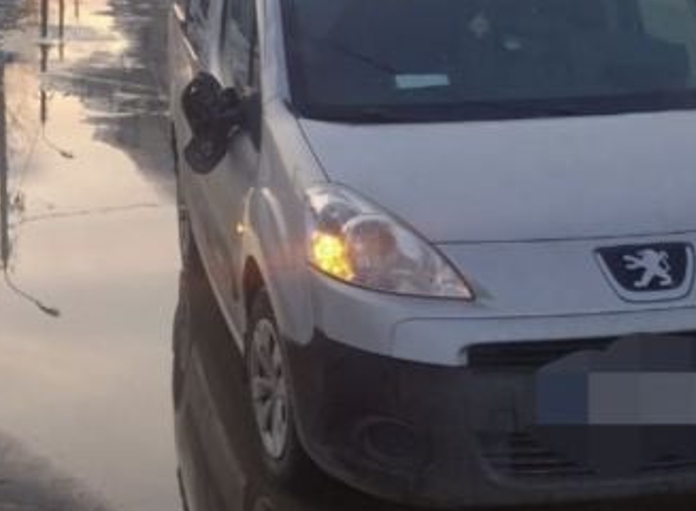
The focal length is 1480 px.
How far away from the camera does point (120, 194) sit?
29.7ft

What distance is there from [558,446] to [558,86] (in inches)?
57.9

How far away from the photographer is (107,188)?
30.3 ft

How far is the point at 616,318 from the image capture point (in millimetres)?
3841

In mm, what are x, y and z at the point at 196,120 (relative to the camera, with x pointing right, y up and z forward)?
(-528, 472, 5159)

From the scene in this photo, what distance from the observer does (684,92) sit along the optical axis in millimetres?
4903

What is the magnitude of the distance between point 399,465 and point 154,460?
4.04ft

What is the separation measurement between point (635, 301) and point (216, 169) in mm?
2071

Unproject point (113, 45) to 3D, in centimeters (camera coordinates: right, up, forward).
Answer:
(-275, 247, 1737)

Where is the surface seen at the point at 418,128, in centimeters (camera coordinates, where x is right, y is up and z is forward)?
(22, 39, 455)

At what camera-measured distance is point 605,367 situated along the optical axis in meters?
3.83

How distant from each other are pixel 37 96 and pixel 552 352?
33.0 ft

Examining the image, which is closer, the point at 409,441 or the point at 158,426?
the point at 409,441

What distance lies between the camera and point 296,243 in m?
4.24

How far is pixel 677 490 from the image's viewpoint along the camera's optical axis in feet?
13.1

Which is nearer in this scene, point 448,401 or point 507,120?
point 448,401

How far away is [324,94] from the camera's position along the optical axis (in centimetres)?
477

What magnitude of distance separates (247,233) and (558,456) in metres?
1.34

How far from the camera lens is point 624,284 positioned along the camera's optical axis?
3900 mm

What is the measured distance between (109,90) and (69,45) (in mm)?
3900

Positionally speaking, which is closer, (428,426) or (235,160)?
(428,426)
